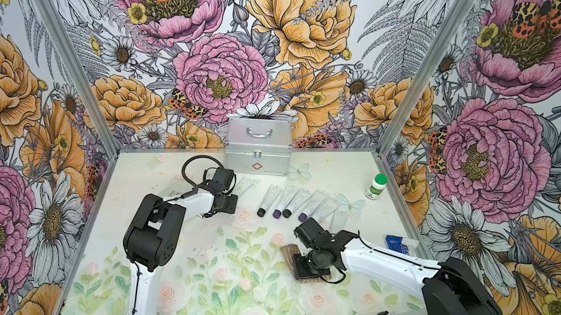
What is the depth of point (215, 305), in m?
0.832
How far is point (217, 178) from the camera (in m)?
0.851
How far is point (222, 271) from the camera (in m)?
0.896
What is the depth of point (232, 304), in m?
0.834
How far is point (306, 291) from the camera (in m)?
0.864
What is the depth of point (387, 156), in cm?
126.1
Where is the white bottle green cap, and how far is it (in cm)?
(374, 191), 103.4 cm
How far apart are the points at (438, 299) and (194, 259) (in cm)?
66.8
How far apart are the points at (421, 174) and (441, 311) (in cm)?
72.2
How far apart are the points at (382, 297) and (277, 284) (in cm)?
31.2
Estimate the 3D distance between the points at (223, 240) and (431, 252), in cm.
72.3
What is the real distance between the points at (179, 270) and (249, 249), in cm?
23.4
